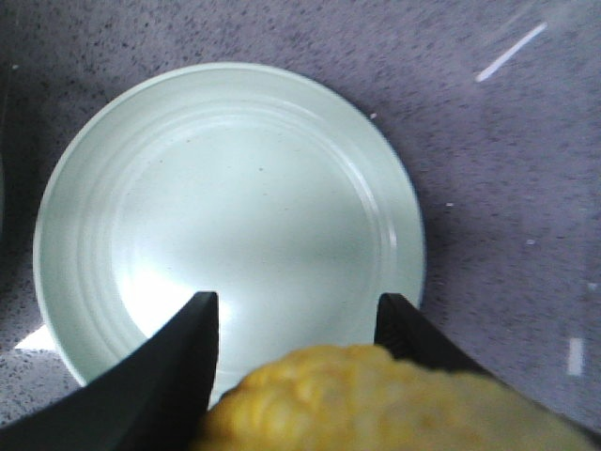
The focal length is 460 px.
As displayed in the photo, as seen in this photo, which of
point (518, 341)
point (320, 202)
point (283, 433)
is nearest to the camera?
point (283, 433)

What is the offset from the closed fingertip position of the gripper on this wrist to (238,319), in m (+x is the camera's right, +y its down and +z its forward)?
(-0.035, 0.031, 0.139)

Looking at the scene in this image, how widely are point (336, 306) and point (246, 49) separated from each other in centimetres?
15.7

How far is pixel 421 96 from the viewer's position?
28.8cm

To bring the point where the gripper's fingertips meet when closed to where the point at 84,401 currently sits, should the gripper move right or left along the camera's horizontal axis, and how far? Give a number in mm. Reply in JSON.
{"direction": "left", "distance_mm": 32}

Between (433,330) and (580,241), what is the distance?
24.6 cm

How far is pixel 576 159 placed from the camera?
0.979 feet

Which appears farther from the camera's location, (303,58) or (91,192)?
(303,58)

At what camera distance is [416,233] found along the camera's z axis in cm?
25.3

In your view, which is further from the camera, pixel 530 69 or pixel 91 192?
pixel 530 69

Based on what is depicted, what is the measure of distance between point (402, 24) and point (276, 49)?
0.264 feet

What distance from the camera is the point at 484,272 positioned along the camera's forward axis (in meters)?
0.287

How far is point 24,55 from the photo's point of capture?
263 millimetres

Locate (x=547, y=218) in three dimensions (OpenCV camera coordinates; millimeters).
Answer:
(154, 5, 294)

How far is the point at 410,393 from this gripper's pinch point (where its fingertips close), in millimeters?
38

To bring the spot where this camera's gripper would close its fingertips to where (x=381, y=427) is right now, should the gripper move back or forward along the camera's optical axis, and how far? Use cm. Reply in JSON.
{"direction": "back", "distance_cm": 3.7}

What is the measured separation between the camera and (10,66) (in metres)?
0.262

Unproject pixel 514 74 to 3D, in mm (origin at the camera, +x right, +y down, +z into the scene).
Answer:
(134, -86, 297)

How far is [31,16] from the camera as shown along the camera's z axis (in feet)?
0.871

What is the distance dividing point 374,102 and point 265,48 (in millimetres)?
72

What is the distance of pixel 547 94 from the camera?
29.9 cm

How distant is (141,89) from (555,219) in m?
0.256

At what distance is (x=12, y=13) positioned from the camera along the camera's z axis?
0.868 ft

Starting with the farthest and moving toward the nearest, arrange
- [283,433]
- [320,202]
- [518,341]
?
[518,341]
[320,202]
[283,433]

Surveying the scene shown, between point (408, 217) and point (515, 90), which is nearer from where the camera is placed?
point (408, 217)

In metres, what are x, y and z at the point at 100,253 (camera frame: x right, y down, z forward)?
(-0.108, 0.023, 0.251)

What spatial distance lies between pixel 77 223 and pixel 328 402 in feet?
0.693
